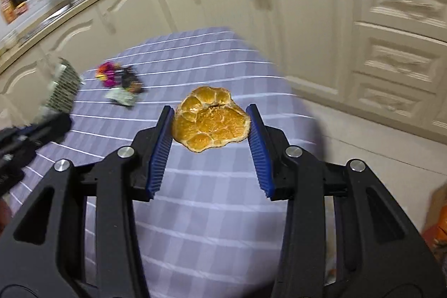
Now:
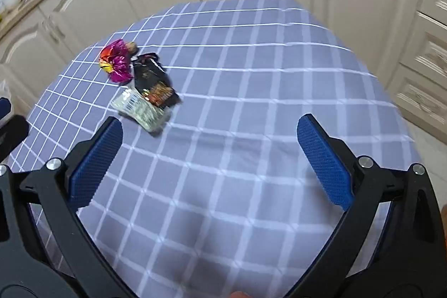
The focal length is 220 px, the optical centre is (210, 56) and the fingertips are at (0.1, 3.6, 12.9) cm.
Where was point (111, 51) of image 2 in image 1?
[106, 67]
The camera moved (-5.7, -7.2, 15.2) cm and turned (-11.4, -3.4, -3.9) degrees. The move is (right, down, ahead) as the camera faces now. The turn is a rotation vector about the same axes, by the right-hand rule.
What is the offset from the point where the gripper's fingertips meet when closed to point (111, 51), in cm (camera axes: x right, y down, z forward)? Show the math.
Same point in image 1: (106, 67)
Lens distortion: small
Corrected for the turn = (106, 67) rotated by (11.4, 3.4, 3.9) degrees = (121, 17)
Disparity in y = 17 − 51 = -34 px
Pixels from centre = 17 − 56 = -39 px
Depth = (focal length × move down − pixels from centre × move ahead) ÷ disparity = (220 × (-7.2) − (-39) × 15.2) ÷ (-34) = (-1584 − (-592.8)) ÷ (-34) = -991.2 ÷ (-34) = 29.2 cm
Right of the camera ≈ -14.1 cm
Down from the camera ≈ -0.6 cm
From the fingertips = (right, down, depth) − fingertips = (-14.1, -0.6, 29.2) − (0.1, 3.6, 12.9) = (-14.2, -4.2, 16.3) cm
If I closed now, would that point be between the fingertips? no
